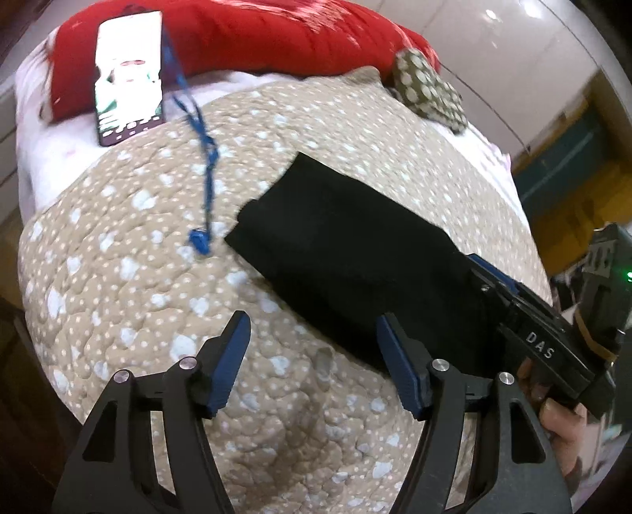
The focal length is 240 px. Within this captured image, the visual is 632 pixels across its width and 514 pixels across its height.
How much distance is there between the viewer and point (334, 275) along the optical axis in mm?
155

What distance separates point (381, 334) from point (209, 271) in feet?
0.35

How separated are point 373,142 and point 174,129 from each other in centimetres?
27.5

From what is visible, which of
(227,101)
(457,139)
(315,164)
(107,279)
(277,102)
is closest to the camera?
(107,279)

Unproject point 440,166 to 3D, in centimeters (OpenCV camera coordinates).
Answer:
(24.2, -17.4, 39.4)

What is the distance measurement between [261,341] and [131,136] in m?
0.23

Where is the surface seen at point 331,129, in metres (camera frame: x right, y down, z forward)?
(0.026, -0.174, 0.295)

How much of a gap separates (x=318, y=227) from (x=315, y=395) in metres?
0.11

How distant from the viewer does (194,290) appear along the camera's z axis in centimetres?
13.4

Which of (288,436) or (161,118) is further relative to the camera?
(161,118)

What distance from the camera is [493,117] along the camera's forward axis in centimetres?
134.1

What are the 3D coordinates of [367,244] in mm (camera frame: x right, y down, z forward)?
(41, -10, 178)

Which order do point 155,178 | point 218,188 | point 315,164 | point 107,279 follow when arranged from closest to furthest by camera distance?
point 107,279 → point 155,178 → point 218,188 → point 315,164

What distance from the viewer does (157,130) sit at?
174 millimetres

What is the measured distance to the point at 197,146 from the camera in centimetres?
18.6

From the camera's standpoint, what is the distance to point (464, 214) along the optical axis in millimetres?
351

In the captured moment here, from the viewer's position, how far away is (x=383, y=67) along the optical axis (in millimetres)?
483

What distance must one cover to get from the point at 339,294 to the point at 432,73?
0.78 m

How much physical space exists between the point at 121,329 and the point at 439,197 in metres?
0.41

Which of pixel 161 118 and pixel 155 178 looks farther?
pixel 161 118

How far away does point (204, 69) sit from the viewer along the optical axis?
242 millimetres

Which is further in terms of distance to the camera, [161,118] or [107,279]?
[161,118]

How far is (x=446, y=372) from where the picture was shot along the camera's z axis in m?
0.07
